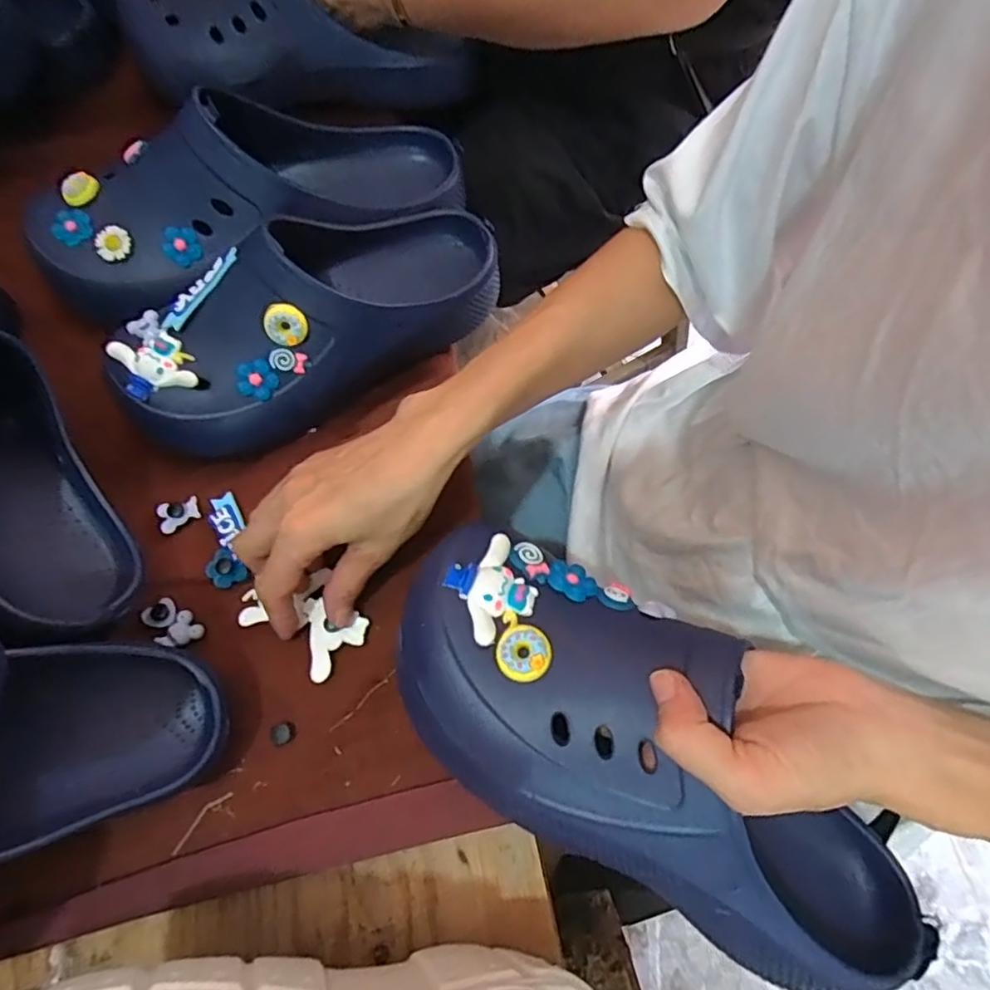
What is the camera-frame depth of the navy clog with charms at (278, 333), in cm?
39.0
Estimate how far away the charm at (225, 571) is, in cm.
37.6
